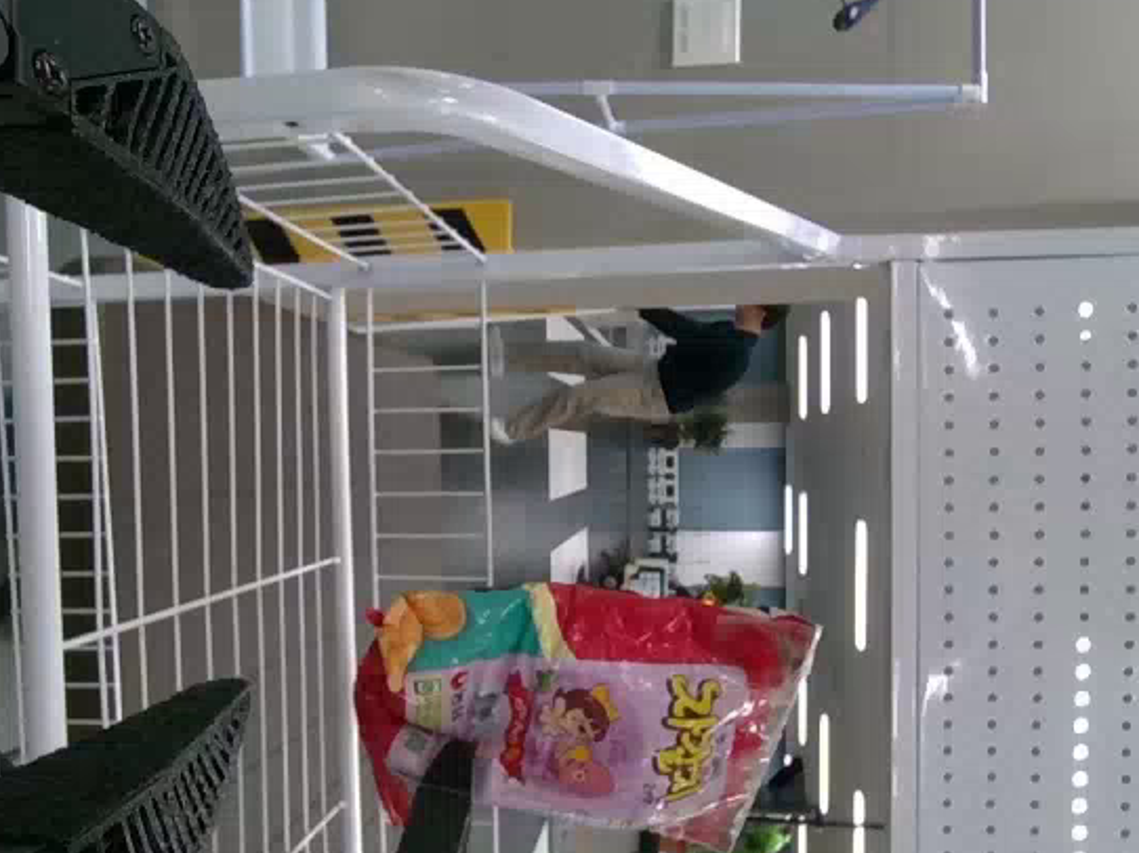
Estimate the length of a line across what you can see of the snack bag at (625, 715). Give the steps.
Real size ~ 20.8 cm
Endpoints: (355, 693), (780, 729)
Size in pixels = sqrt((780 - 355)**2 + (729 - 693)**2) = 427 px
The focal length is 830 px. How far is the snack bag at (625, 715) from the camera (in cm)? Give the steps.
Distance from the camera = focal length * real size / size in pixels = 830 * 20.8 / 427 = 40.4 cm
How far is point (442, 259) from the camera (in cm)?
51.1
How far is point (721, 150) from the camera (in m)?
1.467
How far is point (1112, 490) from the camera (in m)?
0.467
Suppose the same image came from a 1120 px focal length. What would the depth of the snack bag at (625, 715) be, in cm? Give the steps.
Distance from the camera = focal length * real size / size in pixels = 1120 * 20.8 / 427 = 54.6 cm
